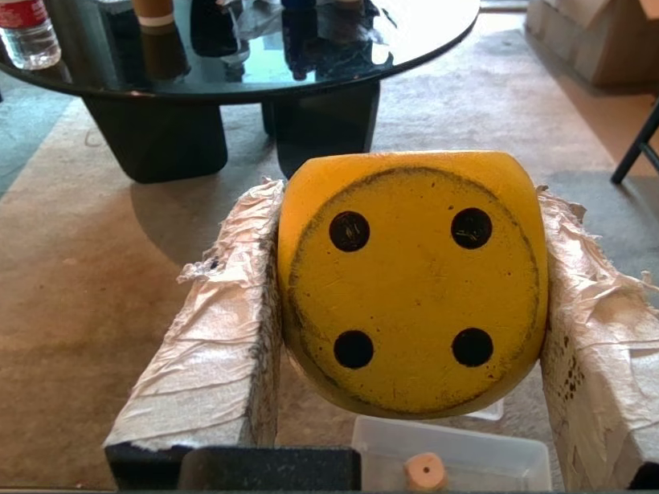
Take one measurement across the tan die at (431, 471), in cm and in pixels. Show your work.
Real size ≈ 5.5 cm
Edges: (406, 478), (445, 468)
Apparent size = √((445 − 406)² + (478 − 468)²) = 40 px
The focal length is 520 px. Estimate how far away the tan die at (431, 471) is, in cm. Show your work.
Distance from the camera = focal length × real size ÷ apparent size = 520 × 5.5 ÷ 40 = 71.5 cm
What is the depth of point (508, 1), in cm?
220.8
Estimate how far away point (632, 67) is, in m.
1.653
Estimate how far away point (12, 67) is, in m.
0.748
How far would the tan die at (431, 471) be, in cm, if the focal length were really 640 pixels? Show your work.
Distance from the camera = focal length × real size ÷ apparent size = 640 × 5.5 ÷ 40 = 88.0 cm
